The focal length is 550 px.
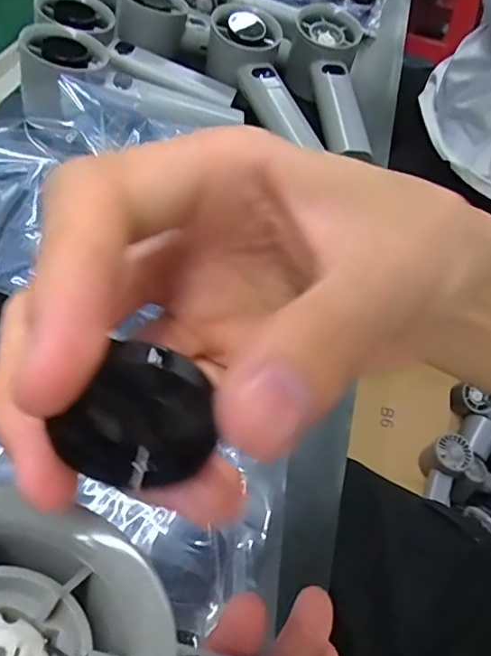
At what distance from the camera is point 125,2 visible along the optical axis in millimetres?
457

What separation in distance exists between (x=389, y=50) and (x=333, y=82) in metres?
0.18

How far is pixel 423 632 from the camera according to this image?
1.431ft

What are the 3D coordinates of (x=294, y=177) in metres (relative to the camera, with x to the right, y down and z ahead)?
(0.012, -0.035, 0.129)

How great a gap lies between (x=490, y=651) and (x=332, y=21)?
54.5 centimetres

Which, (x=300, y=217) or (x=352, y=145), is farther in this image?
(x=352, y=145)

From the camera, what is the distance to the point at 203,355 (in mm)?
144

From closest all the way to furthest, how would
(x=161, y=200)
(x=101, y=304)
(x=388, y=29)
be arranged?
(x=101, y=304) → (x=161, y=200) → (x=388, y=29)

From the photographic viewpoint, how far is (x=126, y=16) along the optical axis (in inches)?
18.27

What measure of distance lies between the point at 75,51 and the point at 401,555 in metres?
0.47

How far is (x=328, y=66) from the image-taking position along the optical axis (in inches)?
18.23

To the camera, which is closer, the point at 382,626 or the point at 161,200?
the point at 161,200

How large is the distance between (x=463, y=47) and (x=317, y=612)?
88.0 cm

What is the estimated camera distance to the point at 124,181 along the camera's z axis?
0.348 ft

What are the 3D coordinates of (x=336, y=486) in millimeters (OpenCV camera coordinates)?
(44, 76, 257)

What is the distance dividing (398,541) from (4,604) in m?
0.42

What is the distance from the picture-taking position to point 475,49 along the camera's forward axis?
79.4 cm

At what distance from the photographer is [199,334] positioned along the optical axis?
0.474 ft

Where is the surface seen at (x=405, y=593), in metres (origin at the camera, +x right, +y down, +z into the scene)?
(0.137, 0.227, 0.449)

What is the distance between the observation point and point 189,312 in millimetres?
144

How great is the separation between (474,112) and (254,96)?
43.3 cm

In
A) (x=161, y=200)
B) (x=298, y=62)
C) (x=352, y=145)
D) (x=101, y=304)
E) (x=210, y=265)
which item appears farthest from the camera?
(x=298, y=62)

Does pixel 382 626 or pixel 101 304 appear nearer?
pixel 101 304
